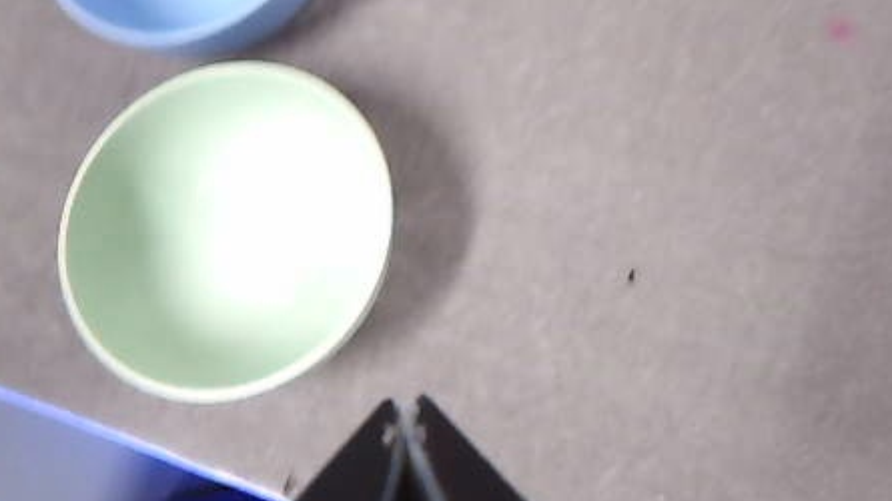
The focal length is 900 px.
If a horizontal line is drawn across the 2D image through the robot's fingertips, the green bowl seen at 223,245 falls above it.
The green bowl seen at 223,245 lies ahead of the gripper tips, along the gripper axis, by 26.5 cm.
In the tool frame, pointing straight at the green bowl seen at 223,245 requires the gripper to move down.
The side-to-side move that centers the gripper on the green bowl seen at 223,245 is 8.2 cm to the left.
